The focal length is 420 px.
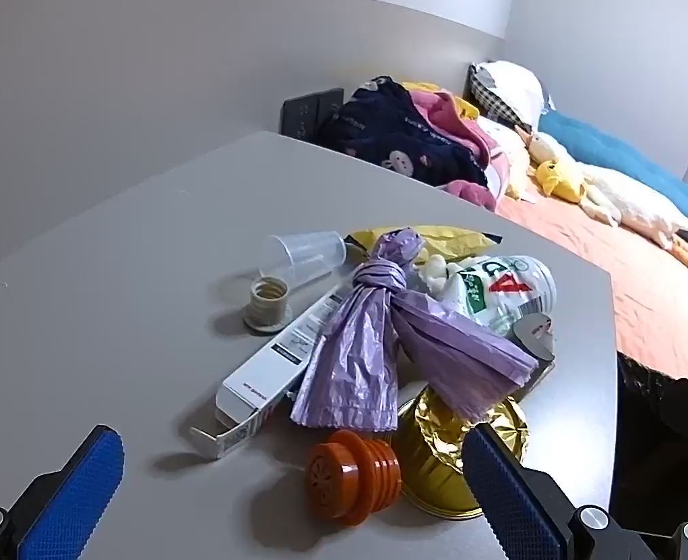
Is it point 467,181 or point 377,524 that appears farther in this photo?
point 467,181

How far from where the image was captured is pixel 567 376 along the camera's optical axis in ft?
0.940

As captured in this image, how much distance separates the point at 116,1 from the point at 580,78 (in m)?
2.944

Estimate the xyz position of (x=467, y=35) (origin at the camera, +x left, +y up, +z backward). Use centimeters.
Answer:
(-51.0, 97.2, -139.8)

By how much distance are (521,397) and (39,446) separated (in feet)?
0.989

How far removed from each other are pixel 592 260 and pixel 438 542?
1151 millimetres

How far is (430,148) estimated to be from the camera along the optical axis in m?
0.634

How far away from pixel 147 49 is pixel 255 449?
0.372 m

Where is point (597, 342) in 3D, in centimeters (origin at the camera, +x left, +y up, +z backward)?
(-23.3, -5.0, -32.6)

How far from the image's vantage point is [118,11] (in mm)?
278

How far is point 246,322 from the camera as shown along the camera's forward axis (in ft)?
0.886

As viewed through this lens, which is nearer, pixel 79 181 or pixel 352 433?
pixel 352 433

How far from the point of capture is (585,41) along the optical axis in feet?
6.979

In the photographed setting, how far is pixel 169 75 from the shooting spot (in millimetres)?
372

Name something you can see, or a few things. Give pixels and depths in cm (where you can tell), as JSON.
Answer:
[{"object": "grey threaded ring", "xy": [267, 301]}, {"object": "bench", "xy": [23, 332], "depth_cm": 22.6}, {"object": "long white carton", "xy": [276, 358], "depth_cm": 22.0}]

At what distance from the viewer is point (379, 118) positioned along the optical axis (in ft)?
2.127

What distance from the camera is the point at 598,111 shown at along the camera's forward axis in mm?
2315

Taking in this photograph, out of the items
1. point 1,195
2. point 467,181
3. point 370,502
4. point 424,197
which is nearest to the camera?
point 370,502
